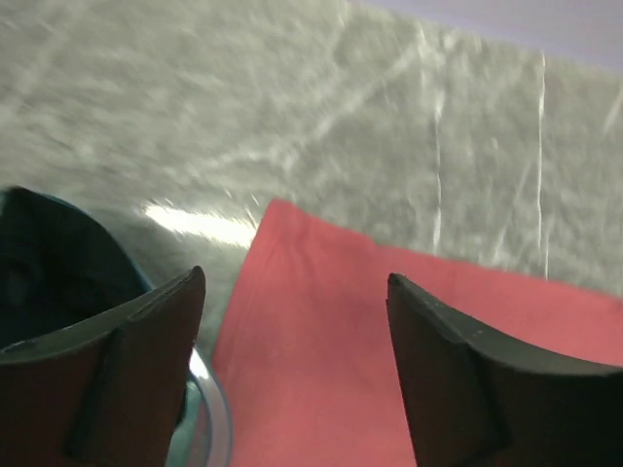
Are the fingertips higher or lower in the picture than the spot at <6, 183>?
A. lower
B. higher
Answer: A. lower
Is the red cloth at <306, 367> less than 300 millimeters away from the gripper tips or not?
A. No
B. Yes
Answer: B. Yes
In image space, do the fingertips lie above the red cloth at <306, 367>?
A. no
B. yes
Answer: B. yes
